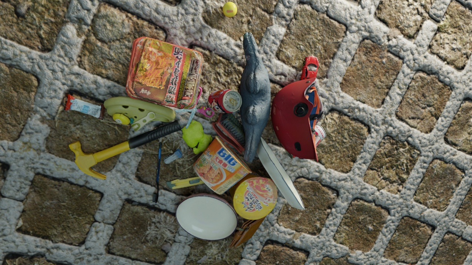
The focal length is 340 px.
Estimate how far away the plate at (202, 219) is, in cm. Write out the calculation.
Opposite edges: (175, 217), (237, 217)
Physical size across the line of sight ≈ 18.8 cm
Size in pixels = 237 - 175 = 62 px
Depth = focal length * physical size / size in pixels = 340 * 18.8 / 62 = 103.1 cm
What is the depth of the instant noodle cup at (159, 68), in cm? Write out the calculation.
Opposite edges: (129, 65), (199, 82)
Physical size across the line of sight ≈ 19.2 cm
Size in pixels = sqrt((199 - 129)^2 + (82 - 65)^2) = 72 px
Depth = focal length * physical size / size in pixels = 340 * 19.2 / 72 = 90.7 cm
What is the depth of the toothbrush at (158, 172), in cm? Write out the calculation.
Opposite edges: (161, 143), (155, 203)
Physical size across the line of sight ≈ 17.9 cm
Size in pixels = sqrt((161 - 155)^2 + (203 - 143)^2) = 60 px
Depth = focal length * physical size / size in pixels = 340 * 17.9 / 60 = 101.4 cm
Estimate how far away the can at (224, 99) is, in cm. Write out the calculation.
Opposite edges: (207, 101), (241, 101)
Physical size across the line of sight ≈ 9.6 cm
Size in pixels = 241 - 207 = 34 px
Depth = focal length * physical size / size in pixels = 340 * 9.6 / 34 = 96.0 cm
